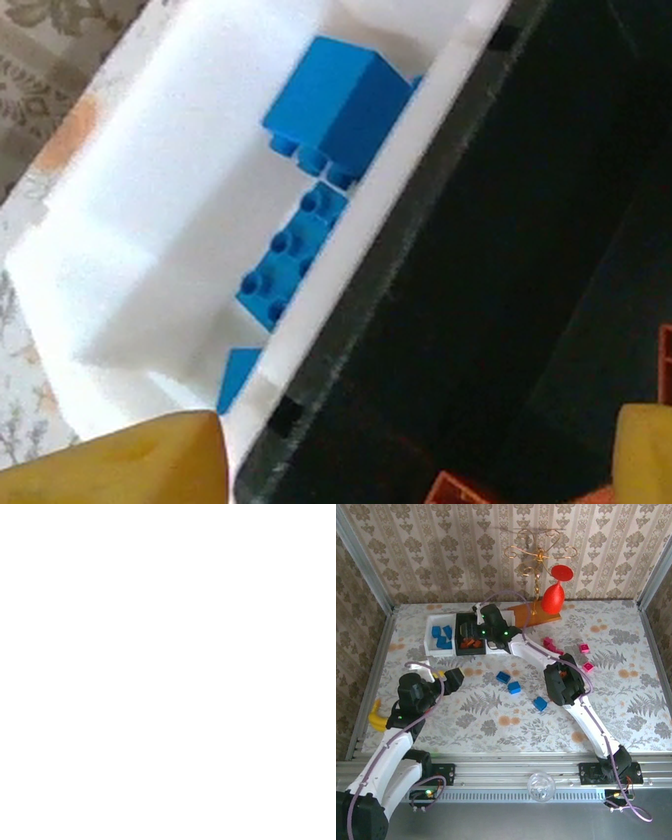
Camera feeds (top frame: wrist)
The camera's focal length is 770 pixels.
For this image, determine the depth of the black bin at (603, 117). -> 19.0 cm.
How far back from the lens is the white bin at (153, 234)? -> 24.9 cm.
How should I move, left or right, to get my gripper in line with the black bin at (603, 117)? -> Right.
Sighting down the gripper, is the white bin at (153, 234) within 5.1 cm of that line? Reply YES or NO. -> NO.
